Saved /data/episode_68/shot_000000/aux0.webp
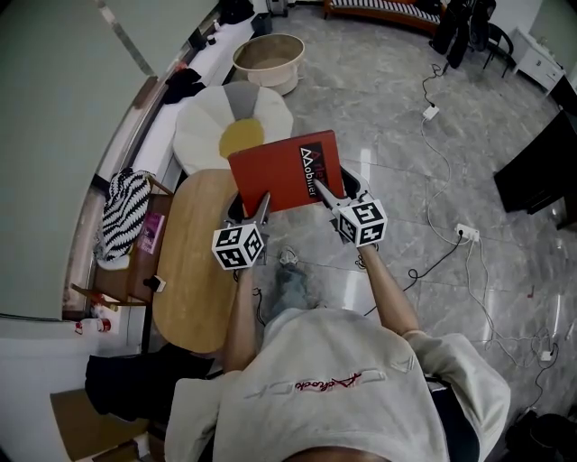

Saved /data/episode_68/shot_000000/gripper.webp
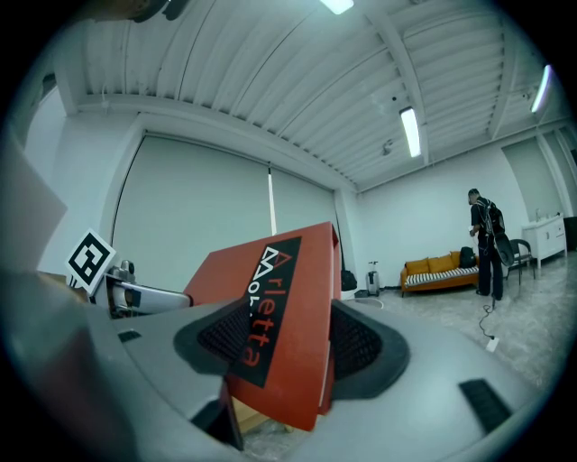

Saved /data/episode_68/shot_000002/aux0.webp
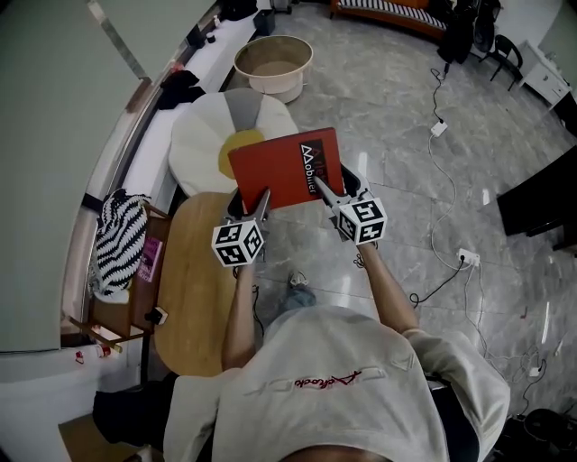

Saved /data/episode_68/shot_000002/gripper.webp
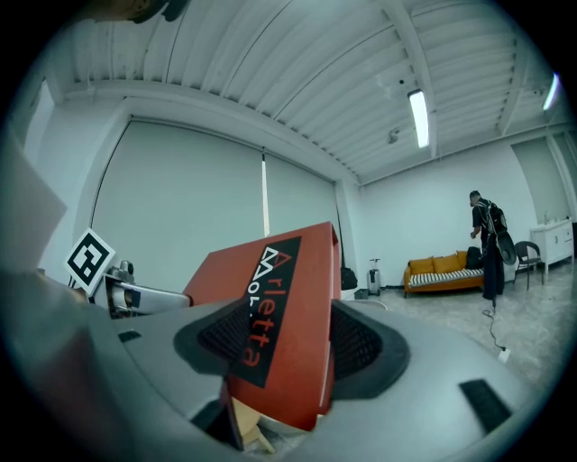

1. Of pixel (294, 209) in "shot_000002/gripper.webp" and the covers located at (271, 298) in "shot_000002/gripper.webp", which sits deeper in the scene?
Pixel (294, 209) in "shot_000002/gripper.webp" is farther.
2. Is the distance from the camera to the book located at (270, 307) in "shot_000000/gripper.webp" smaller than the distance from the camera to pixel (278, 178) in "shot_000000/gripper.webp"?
Yes
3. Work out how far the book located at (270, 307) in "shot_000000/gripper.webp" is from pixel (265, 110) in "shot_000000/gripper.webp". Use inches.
Just about 81.1 inches.
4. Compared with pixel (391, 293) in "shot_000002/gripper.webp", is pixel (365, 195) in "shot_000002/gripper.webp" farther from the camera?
Yes
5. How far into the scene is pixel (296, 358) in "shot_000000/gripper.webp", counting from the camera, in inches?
About 2.5 inches from the camera.
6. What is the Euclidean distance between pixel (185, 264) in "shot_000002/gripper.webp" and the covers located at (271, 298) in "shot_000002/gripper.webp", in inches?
The distance is about 48.8 inches.
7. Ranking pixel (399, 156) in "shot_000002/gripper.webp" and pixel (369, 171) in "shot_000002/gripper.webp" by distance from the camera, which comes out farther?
Pixel (369, 171) in "shot_000002/gripper.webp" sits farther back.
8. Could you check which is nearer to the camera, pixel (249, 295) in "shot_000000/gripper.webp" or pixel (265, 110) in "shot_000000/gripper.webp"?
Closer: pixel (249, 295) in "shot_000000/gripper.webp"
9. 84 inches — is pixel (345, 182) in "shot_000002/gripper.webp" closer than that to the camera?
No
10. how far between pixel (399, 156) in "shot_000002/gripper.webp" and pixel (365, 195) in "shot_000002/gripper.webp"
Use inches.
It comes to 48.5 inches.
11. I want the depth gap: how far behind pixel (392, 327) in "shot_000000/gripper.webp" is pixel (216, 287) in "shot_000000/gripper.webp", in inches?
Roughly 3.3 inches.
